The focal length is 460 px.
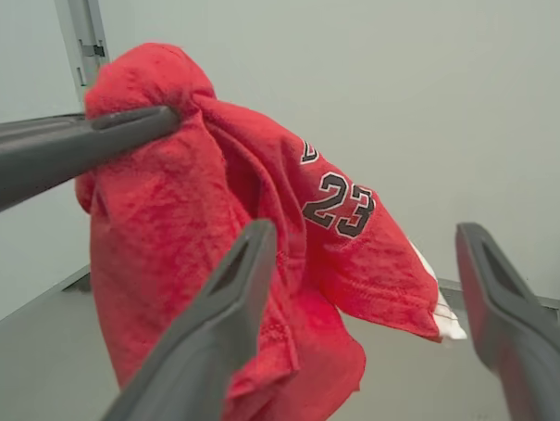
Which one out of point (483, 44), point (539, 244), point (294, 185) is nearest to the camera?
point (294, 185)

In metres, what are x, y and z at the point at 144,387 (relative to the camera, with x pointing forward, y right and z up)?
(0.072, -0.020, -0.027)

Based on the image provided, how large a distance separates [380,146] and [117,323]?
67.9 centimetres

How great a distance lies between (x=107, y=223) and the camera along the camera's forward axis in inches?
7.17

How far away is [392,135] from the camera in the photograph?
0.79 metres

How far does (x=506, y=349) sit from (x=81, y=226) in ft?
3.24

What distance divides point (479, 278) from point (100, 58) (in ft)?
3.35

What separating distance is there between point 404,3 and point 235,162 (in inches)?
24.31

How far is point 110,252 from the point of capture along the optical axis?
0.18m

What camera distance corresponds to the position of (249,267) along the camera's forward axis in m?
0.10

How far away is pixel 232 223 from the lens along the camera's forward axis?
0.603 ft

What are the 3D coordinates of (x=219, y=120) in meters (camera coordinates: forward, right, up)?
(0.196, -0.025, 0.038)

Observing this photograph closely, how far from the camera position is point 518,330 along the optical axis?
74mm

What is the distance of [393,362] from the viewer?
78.2 cm

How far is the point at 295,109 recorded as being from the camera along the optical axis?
85.1cm

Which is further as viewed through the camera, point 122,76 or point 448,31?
point 448,31

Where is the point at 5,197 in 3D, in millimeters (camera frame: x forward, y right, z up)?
(156, -86, 4)

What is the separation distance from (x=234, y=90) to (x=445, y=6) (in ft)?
1.37

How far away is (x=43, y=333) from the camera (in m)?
0.96

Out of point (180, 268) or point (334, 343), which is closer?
point (180, 268)

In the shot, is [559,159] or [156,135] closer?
[156,135]

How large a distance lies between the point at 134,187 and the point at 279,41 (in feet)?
2.29

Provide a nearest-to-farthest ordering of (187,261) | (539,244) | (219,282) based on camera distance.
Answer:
(219,282)
(187,261)
(539,244)
